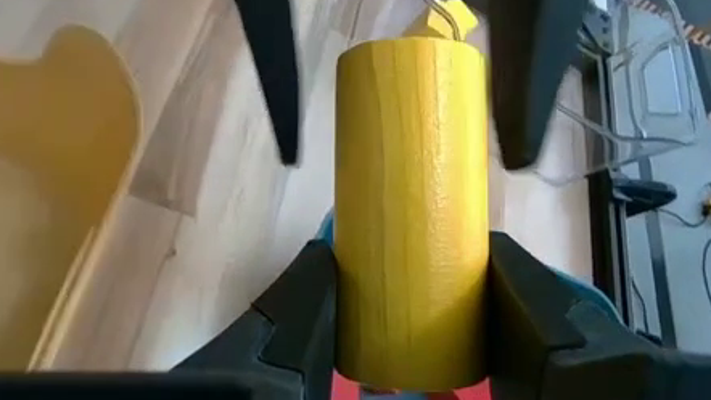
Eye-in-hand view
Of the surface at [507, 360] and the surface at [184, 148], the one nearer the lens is the surface at [507, 360].
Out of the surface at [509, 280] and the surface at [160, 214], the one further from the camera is the surface at [160, 214].
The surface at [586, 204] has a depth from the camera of 46.8 cm.
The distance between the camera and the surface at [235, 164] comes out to 32.5 cm.
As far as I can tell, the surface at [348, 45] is 40.4 cm from the camera.
